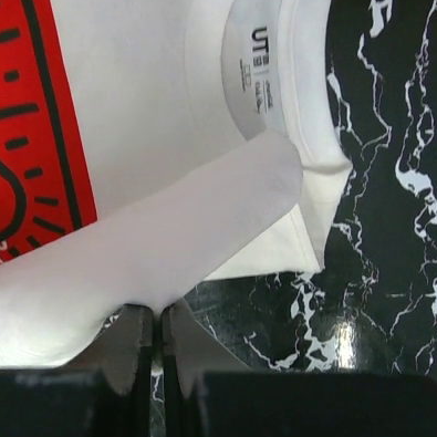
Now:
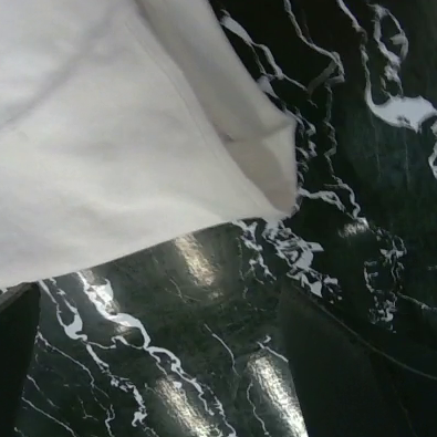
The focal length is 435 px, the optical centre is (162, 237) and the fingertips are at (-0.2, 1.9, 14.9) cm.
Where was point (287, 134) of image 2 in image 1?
[341, 177]
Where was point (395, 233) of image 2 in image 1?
[376, 265]
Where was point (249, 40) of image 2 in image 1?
[339, 96]
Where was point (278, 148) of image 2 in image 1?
[331, 185]
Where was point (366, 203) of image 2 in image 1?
[366, 239]
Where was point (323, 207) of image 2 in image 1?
[338, 235]
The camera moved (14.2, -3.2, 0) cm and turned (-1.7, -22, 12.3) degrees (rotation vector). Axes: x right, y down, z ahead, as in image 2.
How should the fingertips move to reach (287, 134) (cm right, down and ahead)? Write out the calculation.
Match in image 1: (341, 177)
Lens distortion: small
Corrected for the turn = (341, 177) rotated by (1.7, 22, -12.3) degrees = (562, 76)
Parallax in x = 562 − 287 = 275 px
Pixels from centre = 562 − 162 = 400 px
Depth = (focal length × move right − pixels from centre × move ahead) / parallax = (435 × 14.2 − 400 × 0) / 275 = (6177 − 0) / 275 = 6177 / 275 = 22.5 cm
Right of the camera = (x − centre x) × depth / focal length = (287 − 162) × 22.5 / 435 = 6.5 cm
Down from the camera = (y − centre y) × depth / focal length = (134 − 237) × 22.5 / 435 = -5.3 cm
From the fingertips = (right, down, depth) − fingertips = (6.5, -5.3, 22.5) − (-0.2, 1.9, 14.9) = (6.7, -7.2, 7.6) cm
Between the fingers? no
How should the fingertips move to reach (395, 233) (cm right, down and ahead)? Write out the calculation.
Match in image 1: (376, 265)
Lens distortion: small
Corrected for the turn = (376, 265) rotated by (1.7, 22, -12.3) degrees = (647, 175)
Parallax in x = 647 − 395 = 252 px
Pixels from centre = 647 − 162 = 485 px
Depth = (focal length × move right − pixels from centre × move ahead) / parallax = (435 × 14.2 − 485 × 0) / 252 = (6177 − 0) / 252 = 6177 / 252 = 24.5 cm
Right of the camera ≈ 13.3 cm
Down from the camera ≈ -0.2 cm
From the fingertips = (right, down, depth) − fingertips = (13.3, -0.2, 24.5) − (-0.2, 1.9, 14.9) = (13.5, -2.1, 9.6) cm
Between the fingers? no
